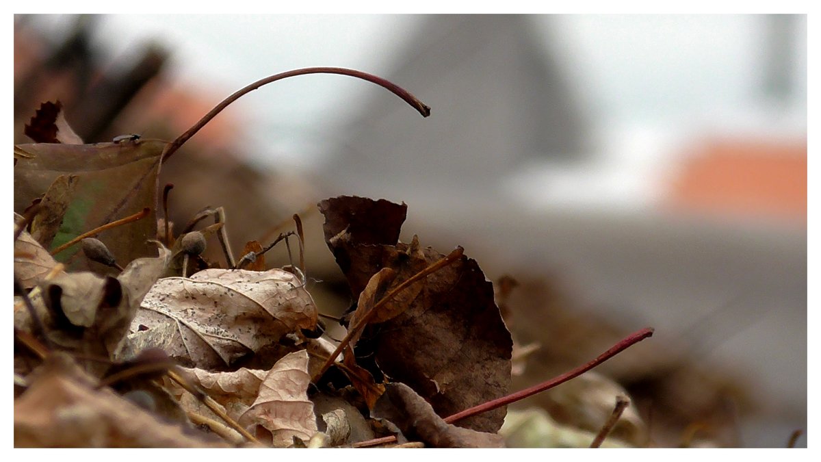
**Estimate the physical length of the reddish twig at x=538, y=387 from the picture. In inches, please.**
3.3 in

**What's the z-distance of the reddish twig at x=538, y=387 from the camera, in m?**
0.319 m

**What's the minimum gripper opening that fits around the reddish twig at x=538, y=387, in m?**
0.002 m

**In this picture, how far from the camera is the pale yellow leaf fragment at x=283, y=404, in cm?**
32.5 cm

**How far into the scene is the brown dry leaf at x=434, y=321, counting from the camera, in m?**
0.353 m

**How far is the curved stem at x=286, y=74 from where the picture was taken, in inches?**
14.1 in

